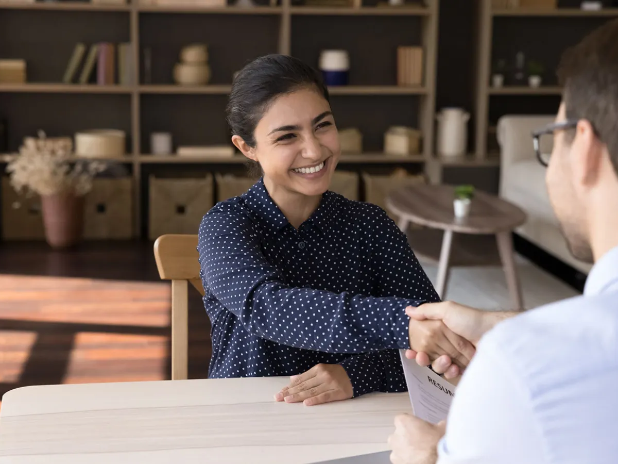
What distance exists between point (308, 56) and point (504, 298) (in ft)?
7.28

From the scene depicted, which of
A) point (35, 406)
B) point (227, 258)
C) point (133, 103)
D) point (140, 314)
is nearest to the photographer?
point (35, 406)

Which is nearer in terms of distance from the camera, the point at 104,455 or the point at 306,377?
the point at 104,455

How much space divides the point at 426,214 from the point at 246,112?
90.1 inches

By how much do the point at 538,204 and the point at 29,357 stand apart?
263cm

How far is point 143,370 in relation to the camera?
10.6 feet

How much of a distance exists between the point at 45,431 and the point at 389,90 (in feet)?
14.5

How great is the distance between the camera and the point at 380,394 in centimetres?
137

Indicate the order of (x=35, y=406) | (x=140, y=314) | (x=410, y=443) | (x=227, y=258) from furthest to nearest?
(x=140, y=314) → (x=227, y=258) → (x=35, y=406) → (x=410, y=443)

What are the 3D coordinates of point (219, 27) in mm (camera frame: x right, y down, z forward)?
(-541, -1229, 5505)

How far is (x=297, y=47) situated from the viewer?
220 inches

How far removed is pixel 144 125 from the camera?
558 cm

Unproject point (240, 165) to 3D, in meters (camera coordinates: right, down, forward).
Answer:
(-0.42, -0.41, 5.67)

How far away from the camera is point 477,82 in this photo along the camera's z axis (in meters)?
5.51

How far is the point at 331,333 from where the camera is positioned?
1.35 m

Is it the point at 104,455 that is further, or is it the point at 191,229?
the point at 191,229

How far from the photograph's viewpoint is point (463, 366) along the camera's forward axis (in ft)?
4.42

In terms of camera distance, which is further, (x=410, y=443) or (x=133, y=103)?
(x=133, y=103)

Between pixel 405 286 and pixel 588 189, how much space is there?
0.87 m

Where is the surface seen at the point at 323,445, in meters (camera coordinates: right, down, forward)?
(0.02, 0.27, 1.16)

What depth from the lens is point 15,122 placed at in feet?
17.9

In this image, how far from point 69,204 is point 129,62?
2.99ft

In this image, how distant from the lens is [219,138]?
18.6 feet
